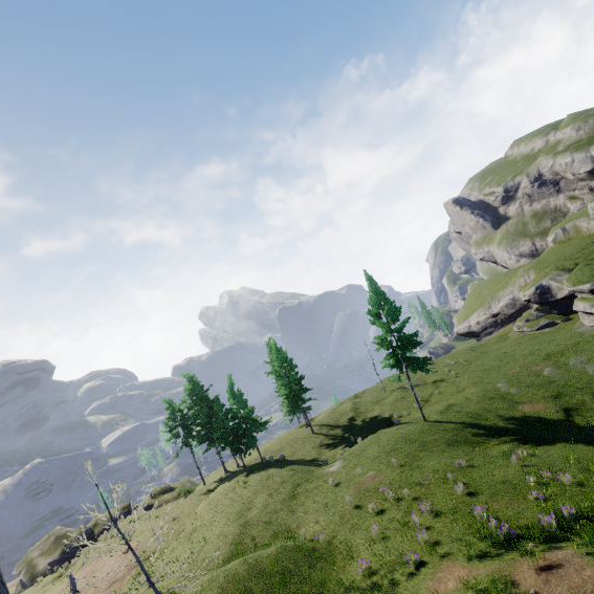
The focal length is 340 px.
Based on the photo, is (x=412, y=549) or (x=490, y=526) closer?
(x=490, y=526)

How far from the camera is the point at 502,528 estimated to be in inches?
583

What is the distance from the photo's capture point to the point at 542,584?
1143 cm

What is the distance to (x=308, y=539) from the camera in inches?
828

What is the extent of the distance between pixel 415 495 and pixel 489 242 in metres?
65.0

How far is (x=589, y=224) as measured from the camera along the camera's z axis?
158 feet

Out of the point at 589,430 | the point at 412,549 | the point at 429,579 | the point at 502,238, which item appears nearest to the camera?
the point at 429,579

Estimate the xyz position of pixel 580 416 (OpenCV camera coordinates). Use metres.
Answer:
(22.64, 9.49, 26.26)

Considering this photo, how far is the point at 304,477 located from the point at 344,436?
1222cm

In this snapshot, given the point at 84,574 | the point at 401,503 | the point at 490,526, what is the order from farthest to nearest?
1. the point at 84,574
2. the point at 401,503
3. the point at 490,526

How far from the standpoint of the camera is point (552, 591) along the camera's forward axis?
36.2 ft

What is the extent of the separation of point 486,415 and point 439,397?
9.04 metres

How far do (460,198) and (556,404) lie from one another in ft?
195

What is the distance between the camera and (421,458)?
25316 millimetres

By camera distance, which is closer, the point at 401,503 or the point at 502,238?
the point at 401,503

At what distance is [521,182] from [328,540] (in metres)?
72.3

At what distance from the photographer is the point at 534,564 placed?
12371 millimetres

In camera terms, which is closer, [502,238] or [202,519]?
[202,519]

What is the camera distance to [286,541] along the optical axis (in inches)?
813

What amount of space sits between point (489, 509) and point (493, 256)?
217 ft

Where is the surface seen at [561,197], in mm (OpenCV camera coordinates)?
(48652, -18337, 59454)

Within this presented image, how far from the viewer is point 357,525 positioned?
66.9ft

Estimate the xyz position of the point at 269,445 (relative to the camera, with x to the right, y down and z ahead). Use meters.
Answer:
(-3.76, 21.03, 48.43)
